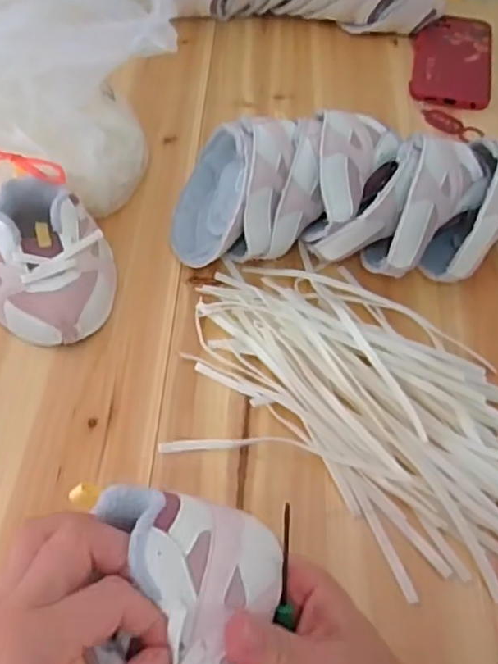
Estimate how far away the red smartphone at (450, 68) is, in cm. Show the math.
Edges: (450, 16), (450, 106)
Physical size across the line of sight ~ 10.1 cm
Size in pixels = 106 - 16 = 90 px
Focal length ~ 630 px
Depth = focal length * physical size / size in pixels = 630 * 10.1 / 90 = 70.7 cm
